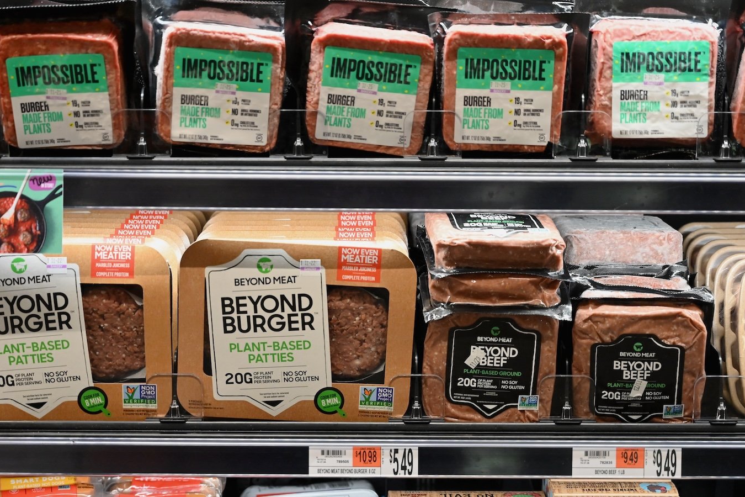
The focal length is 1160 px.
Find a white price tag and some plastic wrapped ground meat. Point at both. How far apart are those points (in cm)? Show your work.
White price tag: at (626, 463), depth ~ 107.0 cm
Plastic wrapped ground meat: at (495, 241), depth ~ 105.2 cm
Gap across the image ~ 23.8 cm
Depth gap = 107.0 - 105.2 = 1.8 cm
Straight-line distance = sqrt(gap across the image**2 + depth gap**2) = sqrt(23.8**2 + 1.8**2) = 23.9 cm
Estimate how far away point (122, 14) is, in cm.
101.2
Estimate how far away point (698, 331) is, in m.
1.08
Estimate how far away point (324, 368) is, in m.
1.10
